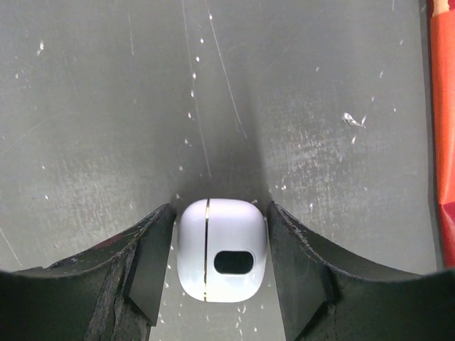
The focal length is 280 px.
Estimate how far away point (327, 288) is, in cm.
6.5
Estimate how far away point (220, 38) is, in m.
0.136
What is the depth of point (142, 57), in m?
0.138
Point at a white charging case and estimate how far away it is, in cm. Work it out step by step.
Location: (222, 249)
Opposite edges: (222, 199), (222, 302)
Apparent size = 302 - 199 = 103 px
Physical size ~ 5.2 cm
Distance from the camera = focal length * physical size / apparent size = 280 * 5.2 / 103 = 14.1 cm
